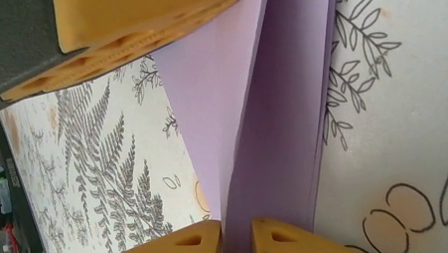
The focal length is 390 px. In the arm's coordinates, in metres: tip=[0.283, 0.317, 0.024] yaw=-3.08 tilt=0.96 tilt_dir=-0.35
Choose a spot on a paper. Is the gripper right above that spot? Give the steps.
Paper: pixel (283, 107)
Going straight down, the gripper lands at: (243, 235)
Offset right in the picture ~ 0.008 m
Offset up in the picture ~ 0.032 m
Picture right, in the arm's axes = (cos(yaw), sin(yaw)) = (cos(-3.08), sin(-3.08)) = (-0.998, -0.062)
Picture up, in the arm's axes = (-sin(yaw), cos(yaw)) = (0.062, -0.998)
Move = offset right * picture right + offset up * picture up = 0.008 * (-0.998, -0.062) + 0.032 * (0.062, -0.998) = (-0.006, -0.032) m
Goal = tip + move = (0.283, 0.317) + (-0.006, -0.032) = (0.277, 0.285) m
Length of the move = sqrt((-0.006)**2 + (-0.032)**2) = 0.033 m
Lined up (within 0.02 m)? 0.033 >= 0.02, so no
